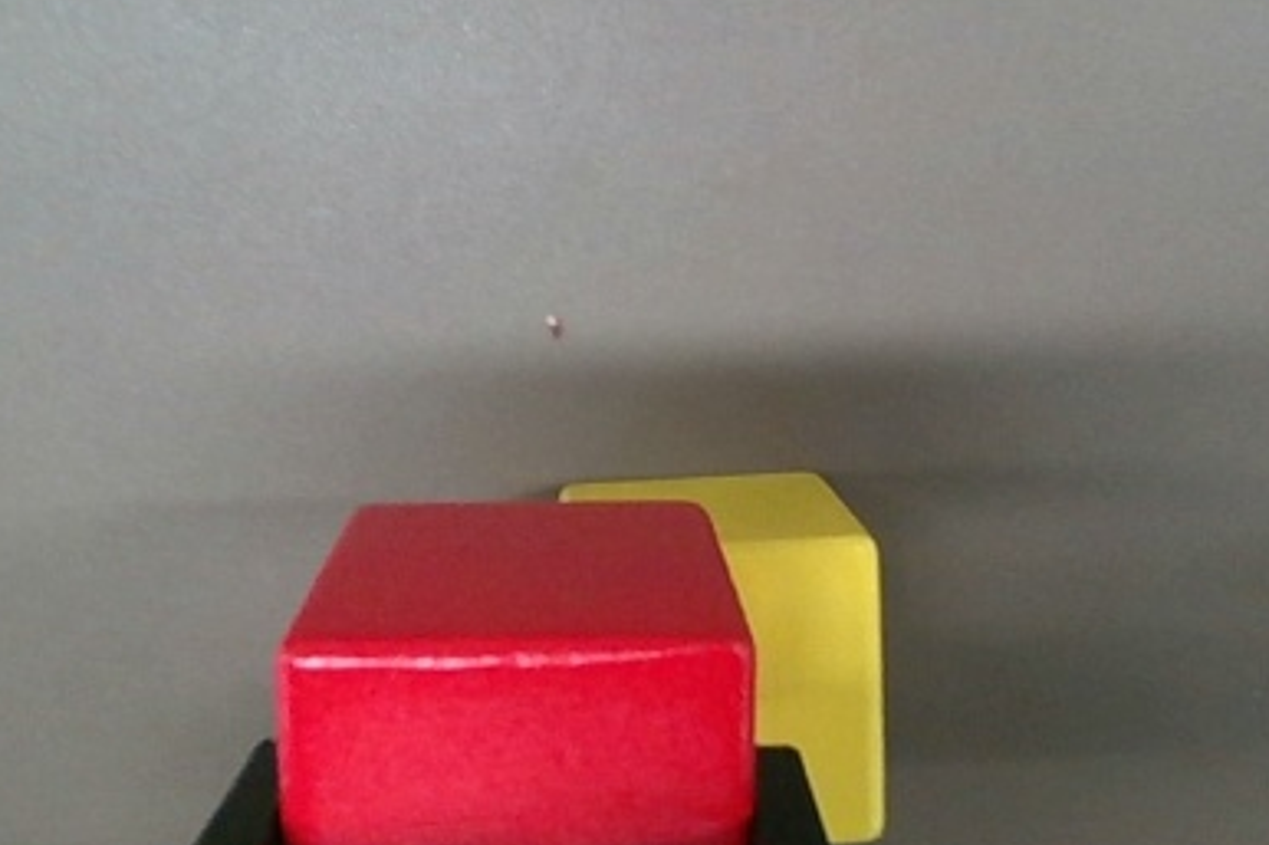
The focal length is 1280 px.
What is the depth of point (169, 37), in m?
0.228
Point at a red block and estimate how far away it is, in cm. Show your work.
Location: (517, 678)
Edges: (281, 779), (751, 779)
Span in pixels = 751 - 281 = 470 px
Real span ≈ 4.9 cm
Distance from the camera = focal length * real span / span in pixels = 1280 * 4.9 / 470 = 13.3 cm
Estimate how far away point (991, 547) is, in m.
0.241
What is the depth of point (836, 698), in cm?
19.3
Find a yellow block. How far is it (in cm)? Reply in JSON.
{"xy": [803, 560], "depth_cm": 19.2}
